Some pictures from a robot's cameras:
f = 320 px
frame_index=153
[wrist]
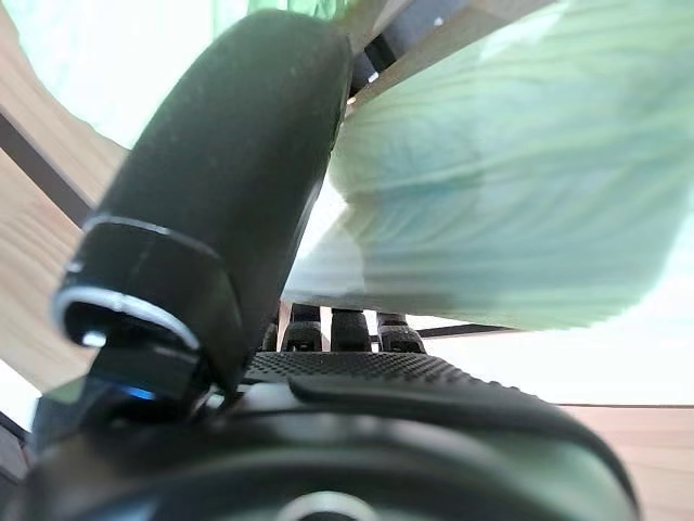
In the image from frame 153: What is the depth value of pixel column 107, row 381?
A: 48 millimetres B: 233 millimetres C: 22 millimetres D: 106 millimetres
A
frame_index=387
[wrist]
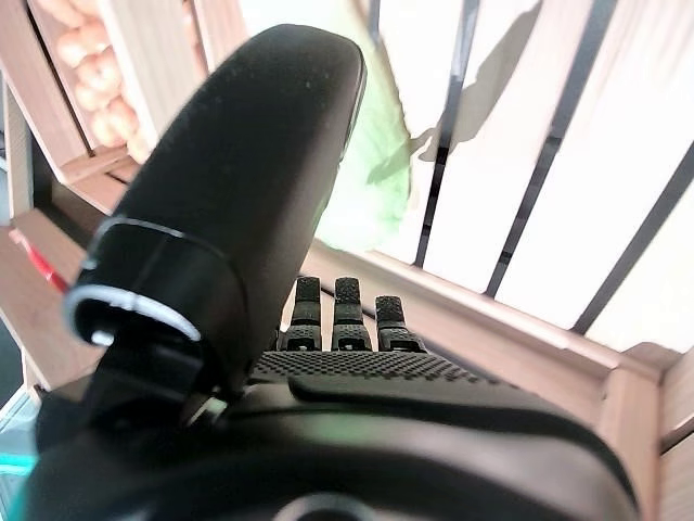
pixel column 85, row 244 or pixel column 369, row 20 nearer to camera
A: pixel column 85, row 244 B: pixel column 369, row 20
B
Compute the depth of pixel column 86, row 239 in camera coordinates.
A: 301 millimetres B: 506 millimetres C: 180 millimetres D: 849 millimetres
B
